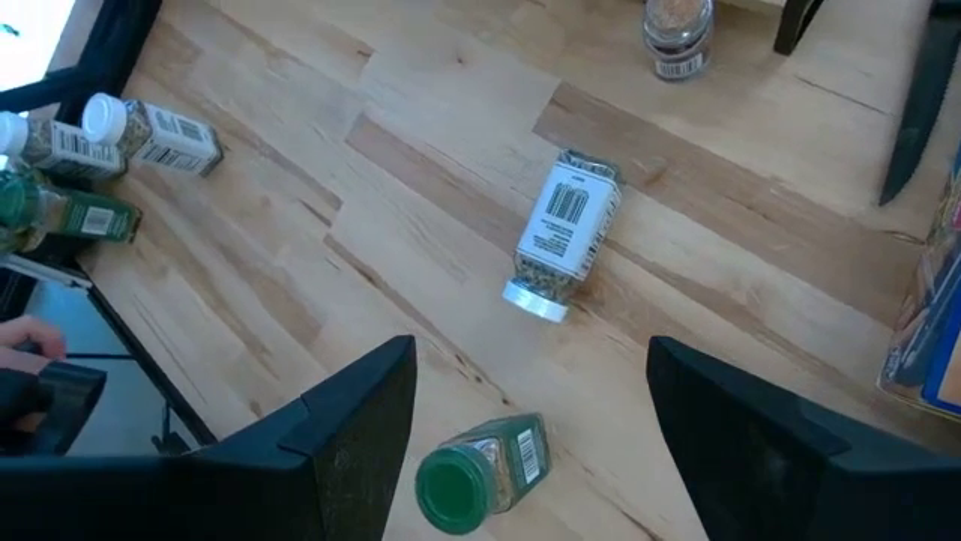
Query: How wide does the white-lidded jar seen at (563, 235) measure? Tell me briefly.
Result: Around 1.9 inches, I'd say.
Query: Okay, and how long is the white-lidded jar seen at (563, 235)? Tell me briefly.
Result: Roughly 4.1 inches.
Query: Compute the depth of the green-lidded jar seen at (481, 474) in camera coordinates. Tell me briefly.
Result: The camera is 9.9 inches from the green-lidded jar seen at (481, 474).
